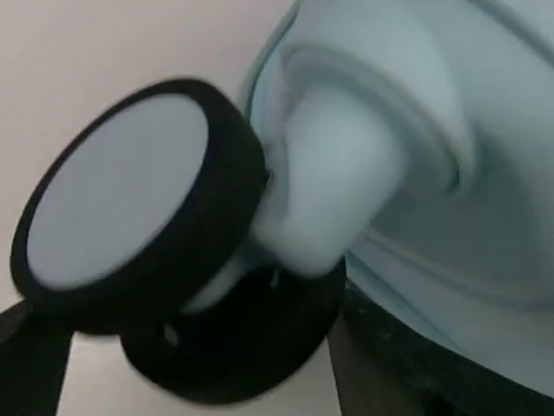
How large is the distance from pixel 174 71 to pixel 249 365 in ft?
0.775

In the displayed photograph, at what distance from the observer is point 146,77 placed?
327 mm

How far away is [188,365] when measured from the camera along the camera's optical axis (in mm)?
122

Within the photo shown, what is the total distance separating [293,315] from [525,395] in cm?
4.8

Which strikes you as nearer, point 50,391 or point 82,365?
point 50,391

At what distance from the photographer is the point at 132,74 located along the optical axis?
32.8cm

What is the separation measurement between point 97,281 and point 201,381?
0.112ft

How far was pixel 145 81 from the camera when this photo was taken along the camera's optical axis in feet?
1.073

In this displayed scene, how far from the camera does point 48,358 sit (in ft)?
0.433

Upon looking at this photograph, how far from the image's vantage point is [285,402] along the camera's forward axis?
12.44 inches

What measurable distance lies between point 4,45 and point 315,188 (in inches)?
10.96

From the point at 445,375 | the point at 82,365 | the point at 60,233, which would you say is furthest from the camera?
the point at 82,365

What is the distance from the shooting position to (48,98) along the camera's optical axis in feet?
1.060

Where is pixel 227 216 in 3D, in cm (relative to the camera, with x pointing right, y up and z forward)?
(-0.9, -0.1, 10.5)

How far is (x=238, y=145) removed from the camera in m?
0.109

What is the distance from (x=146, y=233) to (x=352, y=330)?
0.047m

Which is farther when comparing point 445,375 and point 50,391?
point 50,391

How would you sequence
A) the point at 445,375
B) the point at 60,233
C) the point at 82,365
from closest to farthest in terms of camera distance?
the point at 445,375 < the point at 60,233 < the point at 82,365

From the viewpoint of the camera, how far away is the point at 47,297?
106mm

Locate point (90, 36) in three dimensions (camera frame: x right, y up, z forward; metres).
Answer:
(-0.100, 0.092, 0.330)

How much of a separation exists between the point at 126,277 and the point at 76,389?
0.231 metres

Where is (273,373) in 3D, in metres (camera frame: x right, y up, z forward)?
(-0.001, -0.033, 0.125)
